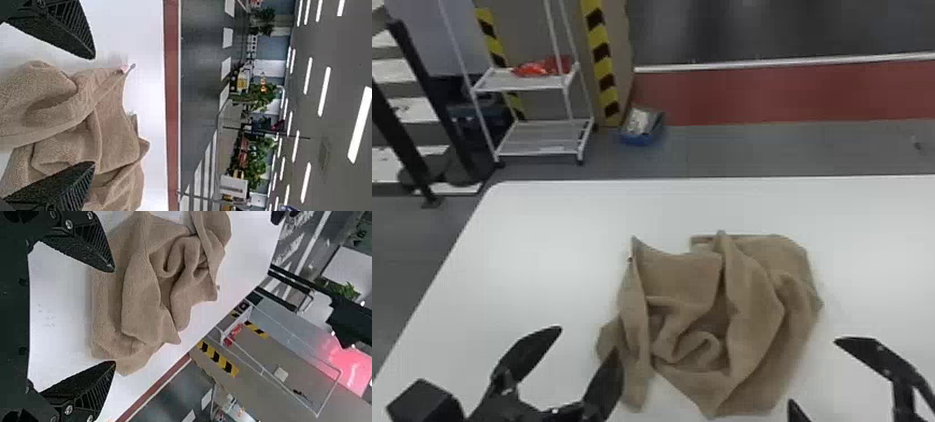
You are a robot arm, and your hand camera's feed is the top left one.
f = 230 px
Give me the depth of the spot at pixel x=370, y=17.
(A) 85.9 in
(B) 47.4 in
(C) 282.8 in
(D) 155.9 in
D
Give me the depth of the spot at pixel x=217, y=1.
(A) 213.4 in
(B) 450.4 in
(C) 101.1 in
A
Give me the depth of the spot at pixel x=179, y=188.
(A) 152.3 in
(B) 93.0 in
A
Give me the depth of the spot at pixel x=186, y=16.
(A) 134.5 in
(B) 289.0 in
A
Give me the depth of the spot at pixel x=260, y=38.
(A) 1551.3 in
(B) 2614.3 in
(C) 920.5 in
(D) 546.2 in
D
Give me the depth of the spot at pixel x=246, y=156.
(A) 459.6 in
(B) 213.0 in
A
